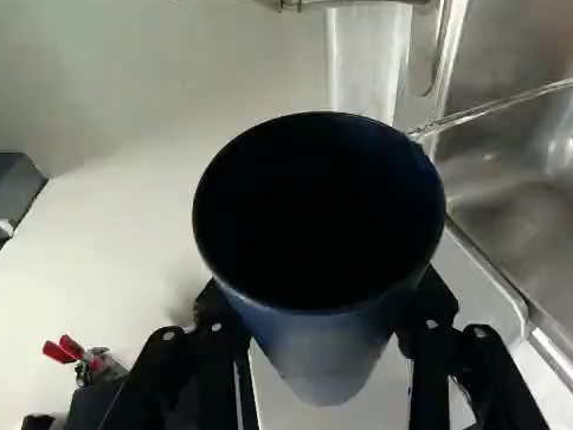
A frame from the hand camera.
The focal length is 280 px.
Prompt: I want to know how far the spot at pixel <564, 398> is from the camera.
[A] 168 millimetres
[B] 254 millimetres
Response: B

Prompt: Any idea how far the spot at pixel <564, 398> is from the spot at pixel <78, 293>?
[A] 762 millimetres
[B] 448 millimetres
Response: A

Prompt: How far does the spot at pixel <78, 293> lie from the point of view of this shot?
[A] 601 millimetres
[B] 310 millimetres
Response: A

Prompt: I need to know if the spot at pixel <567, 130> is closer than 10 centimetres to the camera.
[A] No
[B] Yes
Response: A

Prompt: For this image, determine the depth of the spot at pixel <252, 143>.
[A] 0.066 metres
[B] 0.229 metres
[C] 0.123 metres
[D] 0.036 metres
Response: C

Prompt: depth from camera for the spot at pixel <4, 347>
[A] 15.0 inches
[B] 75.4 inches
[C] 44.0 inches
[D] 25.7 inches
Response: D

